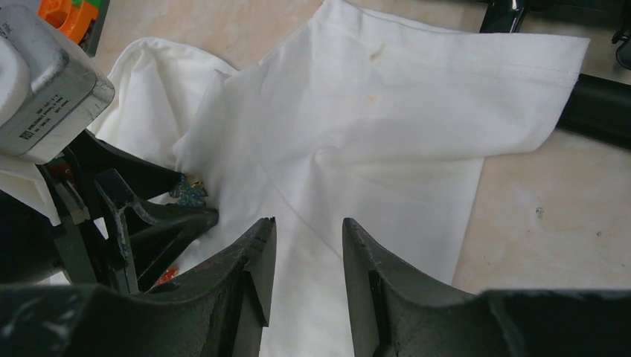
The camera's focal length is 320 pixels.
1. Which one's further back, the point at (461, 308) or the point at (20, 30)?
It would be the point at (20, 30).
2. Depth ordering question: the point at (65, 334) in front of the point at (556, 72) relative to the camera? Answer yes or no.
Yes.
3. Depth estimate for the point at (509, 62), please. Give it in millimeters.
Estimated at 163 millimeters.
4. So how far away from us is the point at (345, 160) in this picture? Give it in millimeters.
Close to 226 millimeters.
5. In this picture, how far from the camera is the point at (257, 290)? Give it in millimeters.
Looks like 98 millimeters.
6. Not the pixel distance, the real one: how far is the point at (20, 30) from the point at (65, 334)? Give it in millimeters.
Roughly 123 millimeters in a straight line.
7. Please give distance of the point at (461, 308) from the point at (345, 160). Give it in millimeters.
Looks like 190 millimeters.
